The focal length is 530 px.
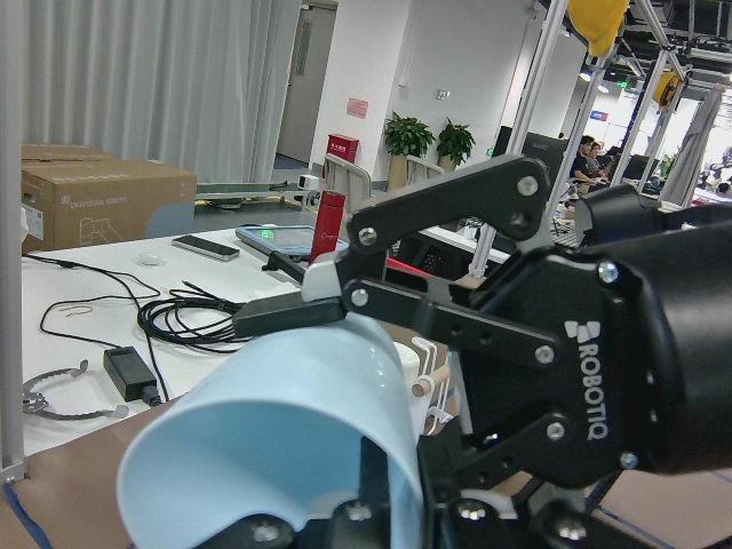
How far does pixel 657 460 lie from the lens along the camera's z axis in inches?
6.02

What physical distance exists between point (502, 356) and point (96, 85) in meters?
3.811

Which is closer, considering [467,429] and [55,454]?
[467,429]

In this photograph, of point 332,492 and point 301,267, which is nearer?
point 332,492

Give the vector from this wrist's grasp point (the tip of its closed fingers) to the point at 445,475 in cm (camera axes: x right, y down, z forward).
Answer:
(0.7, -0.8, -2.8)

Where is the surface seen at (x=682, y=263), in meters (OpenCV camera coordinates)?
(0.087, -0.003, 0.148)

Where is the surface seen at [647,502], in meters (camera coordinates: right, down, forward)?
(0.368, 0.304, 0.699)

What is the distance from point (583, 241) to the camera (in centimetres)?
24.6

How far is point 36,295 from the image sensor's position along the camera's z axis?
3.218 ft

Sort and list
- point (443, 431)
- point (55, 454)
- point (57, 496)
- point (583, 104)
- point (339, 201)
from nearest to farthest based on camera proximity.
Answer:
point (443, 431), point (57, 496), point (55, 454), point (339, 201), point (583, 104)

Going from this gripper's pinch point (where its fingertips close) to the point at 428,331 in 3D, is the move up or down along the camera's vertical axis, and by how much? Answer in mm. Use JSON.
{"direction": "up", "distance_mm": 41}

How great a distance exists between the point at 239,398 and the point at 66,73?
3716 millimetres

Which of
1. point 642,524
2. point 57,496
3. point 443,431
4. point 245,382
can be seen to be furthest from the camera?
point 642,524

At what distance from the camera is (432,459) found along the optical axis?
141mm

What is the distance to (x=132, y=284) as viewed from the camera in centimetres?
111.7

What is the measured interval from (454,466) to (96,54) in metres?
3.807

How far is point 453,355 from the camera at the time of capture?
0.169 meters

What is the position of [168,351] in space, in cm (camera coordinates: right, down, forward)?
(-34.8, 13.4, 91.1)

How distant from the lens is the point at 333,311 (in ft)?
0.545

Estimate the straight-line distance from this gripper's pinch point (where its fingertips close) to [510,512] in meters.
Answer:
0.037

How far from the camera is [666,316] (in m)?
0.142

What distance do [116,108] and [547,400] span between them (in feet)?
12.770

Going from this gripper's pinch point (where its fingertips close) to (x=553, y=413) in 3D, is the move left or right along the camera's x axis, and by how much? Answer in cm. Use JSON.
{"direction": "right", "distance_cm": 4.4}

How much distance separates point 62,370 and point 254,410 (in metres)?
0.742

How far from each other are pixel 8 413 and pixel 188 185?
9.497ft

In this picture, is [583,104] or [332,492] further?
[583,104]

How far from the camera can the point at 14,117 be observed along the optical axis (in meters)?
0.397
